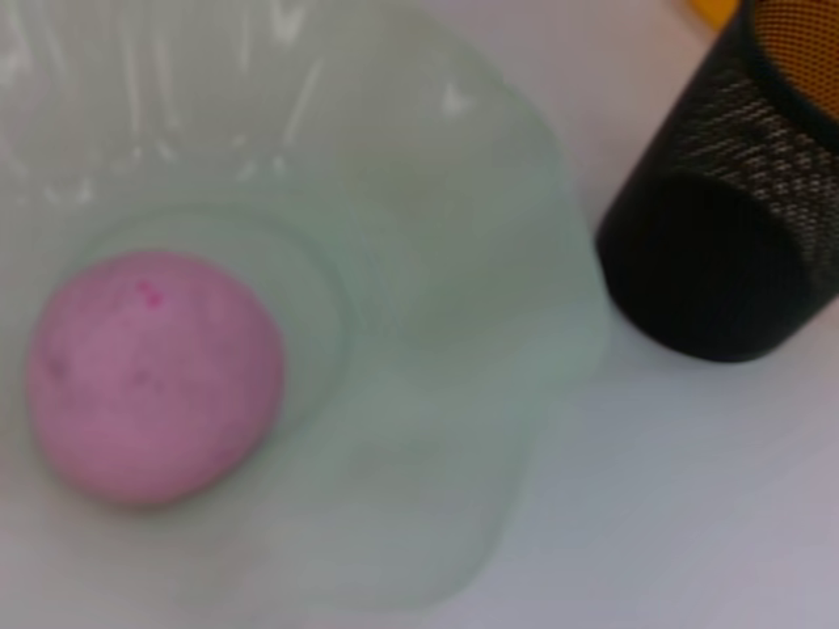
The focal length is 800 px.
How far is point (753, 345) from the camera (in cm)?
26.8
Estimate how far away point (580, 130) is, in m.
0.325
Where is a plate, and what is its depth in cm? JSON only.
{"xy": [446, 250], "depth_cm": 26.3}
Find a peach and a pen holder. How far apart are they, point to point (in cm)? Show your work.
Peach: pixel (151, 378), depth ~ 19.6 cm
Pen holder: pixel (728, 250), depth ~ 23.5 cm
Offset in the image plane ~ 16.0 cm
Depth offset = 23.5 - 19.6 = 3.9 cm
Distance = sqrt(offset in the image plane**2 + depth offset**2) = sqrt(16.0**2 + 3.9**2) = 16.5 cm
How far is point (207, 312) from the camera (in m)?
0.207
